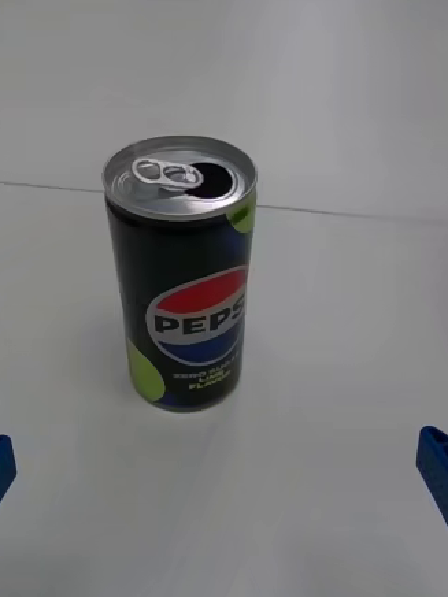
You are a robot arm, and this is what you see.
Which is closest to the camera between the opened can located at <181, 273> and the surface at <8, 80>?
opened can located at <181, 273>

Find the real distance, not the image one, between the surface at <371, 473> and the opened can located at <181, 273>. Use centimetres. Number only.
11.5

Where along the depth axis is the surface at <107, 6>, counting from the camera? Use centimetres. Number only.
62.6

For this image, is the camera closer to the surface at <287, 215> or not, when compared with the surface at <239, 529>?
No

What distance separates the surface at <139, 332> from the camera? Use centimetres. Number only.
20.7

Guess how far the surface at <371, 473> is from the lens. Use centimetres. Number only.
21.8

